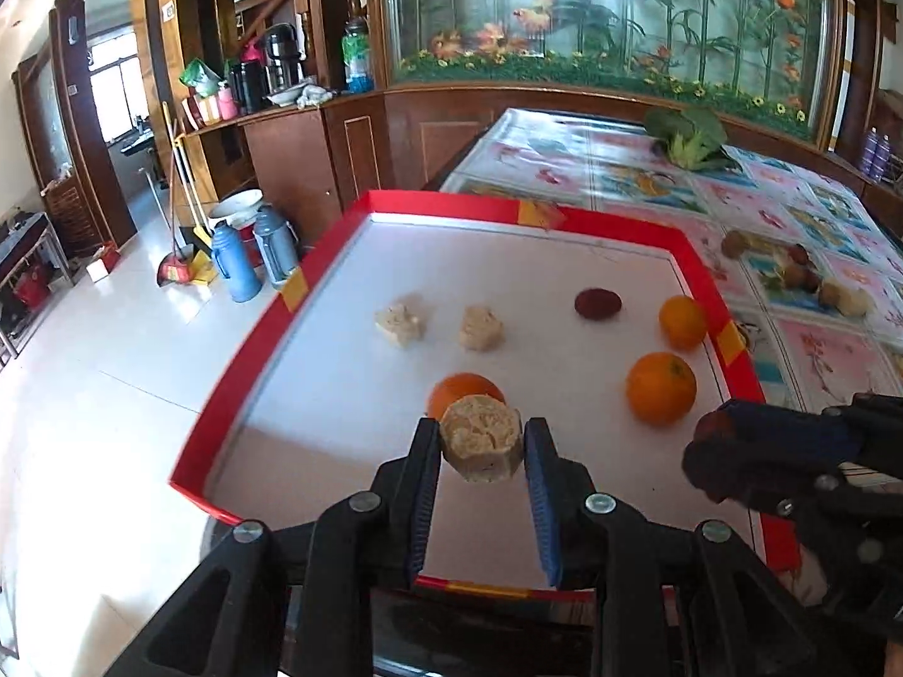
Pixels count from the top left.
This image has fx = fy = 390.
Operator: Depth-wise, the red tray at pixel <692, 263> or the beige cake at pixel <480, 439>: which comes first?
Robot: The beige cake.
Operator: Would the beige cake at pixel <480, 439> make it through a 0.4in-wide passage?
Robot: No.
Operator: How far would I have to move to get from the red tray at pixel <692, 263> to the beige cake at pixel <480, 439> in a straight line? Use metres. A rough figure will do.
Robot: 0.22m.
